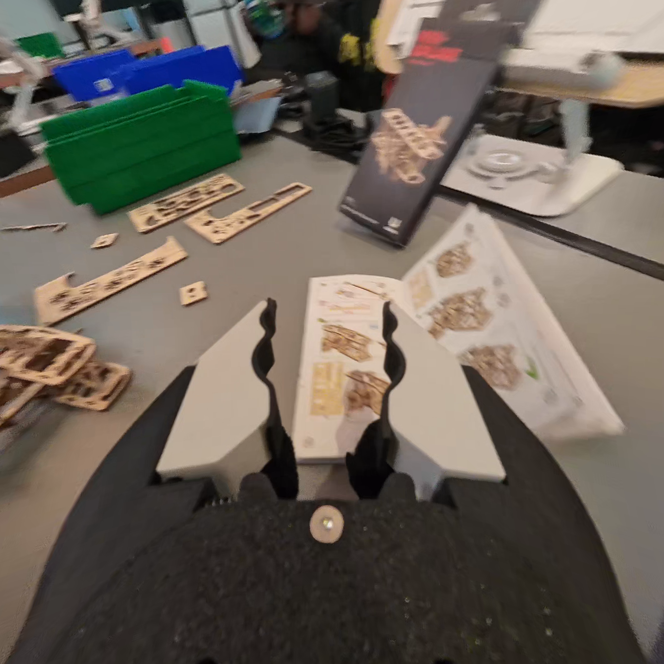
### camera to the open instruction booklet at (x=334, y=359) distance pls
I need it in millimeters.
about 211 millimeters

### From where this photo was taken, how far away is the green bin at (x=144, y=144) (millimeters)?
about 434 millimeters

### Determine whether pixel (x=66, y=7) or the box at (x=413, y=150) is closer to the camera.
the box at (x=413, y=150)

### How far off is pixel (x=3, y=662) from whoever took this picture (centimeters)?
about 14.0 centimeters

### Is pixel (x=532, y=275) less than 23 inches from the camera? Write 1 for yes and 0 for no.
1

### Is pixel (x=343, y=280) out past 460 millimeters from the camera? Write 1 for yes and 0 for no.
0

